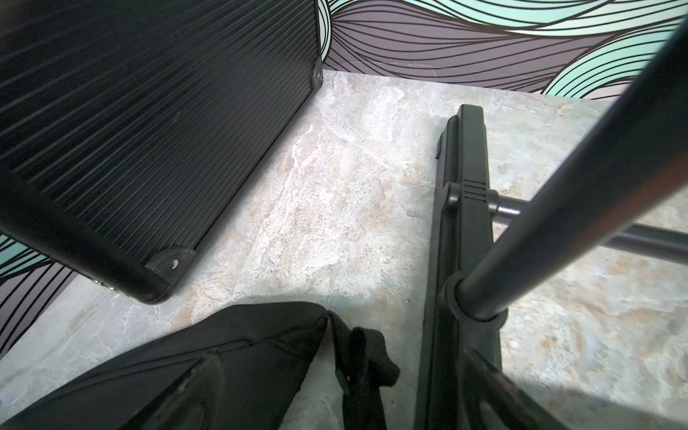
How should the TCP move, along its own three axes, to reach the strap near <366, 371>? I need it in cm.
1 cm right, then 4 cm down, then 2 cm forward.
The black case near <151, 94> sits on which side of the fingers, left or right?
Left.
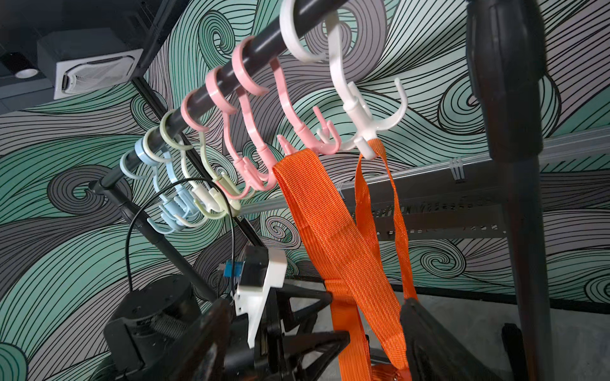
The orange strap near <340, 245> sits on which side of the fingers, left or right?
Right.
